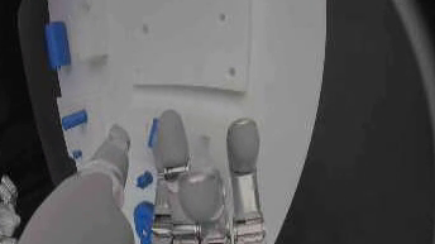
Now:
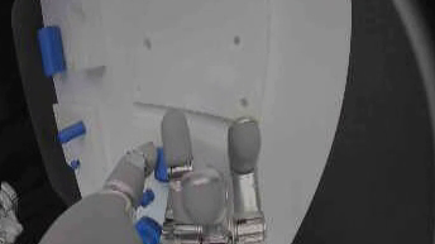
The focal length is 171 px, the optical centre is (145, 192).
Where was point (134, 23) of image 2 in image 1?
[133, 12]
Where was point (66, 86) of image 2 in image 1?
[70, 78]
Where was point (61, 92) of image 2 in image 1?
[65, 85]
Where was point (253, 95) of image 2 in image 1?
[240, 64]
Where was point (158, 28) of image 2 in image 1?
[154, 15]
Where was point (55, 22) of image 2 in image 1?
[60, 18]
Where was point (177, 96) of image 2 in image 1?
[172, 74]
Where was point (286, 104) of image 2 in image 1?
[270, 69]
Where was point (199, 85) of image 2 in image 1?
[191, 62]
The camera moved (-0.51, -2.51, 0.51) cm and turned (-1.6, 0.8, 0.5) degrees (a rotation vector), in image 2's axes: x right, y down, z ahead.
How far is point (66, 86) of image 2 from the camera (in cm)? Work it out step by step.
Same point in image 1: (70, 78)
Lens distortion: too large to triangulate
Depth ~ 24.8 cm
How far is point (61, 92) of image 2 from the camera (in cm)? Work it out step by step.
Same point in image 1: (65, 85)
Lens distortion: too large to triangulate
Depth ~ 26.7 cm
